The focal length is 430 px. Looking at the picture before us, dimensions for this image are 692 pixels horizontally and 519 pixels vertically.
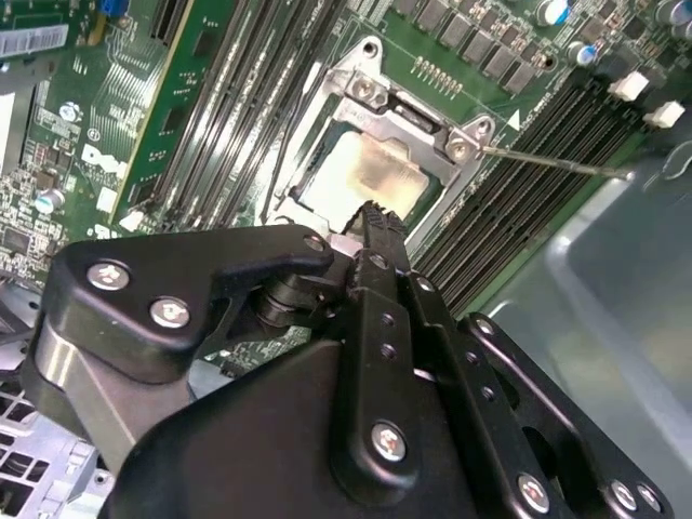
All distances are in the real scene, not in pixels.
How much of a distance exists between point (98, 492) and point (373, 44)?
0.711ft

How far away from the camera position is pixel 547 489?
6.7 cm

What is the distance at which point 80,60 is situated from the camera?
0.537 ft

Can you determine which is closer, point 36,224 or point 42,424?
point 36,224

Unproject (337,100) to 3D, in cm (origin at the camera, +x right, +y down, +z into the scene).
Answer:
(-0.2, -6.2, 16.9)

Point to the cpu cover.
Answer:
[406, 108]

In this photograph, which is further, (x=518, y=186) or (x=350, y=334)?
(x=518, y=186)

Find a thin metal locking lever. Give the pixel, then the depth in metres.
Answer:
(557, 162), 0.182 metres

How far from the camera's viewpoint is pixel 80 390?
6.7 cm

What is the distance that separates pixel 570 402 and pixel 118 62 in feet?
0.622

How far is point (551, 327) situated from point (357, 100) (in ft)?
0.412

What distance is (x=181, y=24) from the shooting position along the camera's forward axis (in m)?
0.128

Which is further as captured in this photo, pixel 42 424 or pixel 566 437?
pixel 42 424

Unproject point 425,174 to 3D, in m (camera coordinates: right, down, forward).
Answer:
(0.034, -0.035, 0.181)

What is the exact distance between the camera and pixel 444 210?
0.195 m

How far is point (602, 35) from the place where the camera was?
158 mm

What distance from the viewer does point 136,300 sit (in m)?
0.068

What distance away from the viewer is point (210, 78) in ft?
0.538

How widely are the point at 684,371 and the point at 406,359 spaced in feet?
0.350
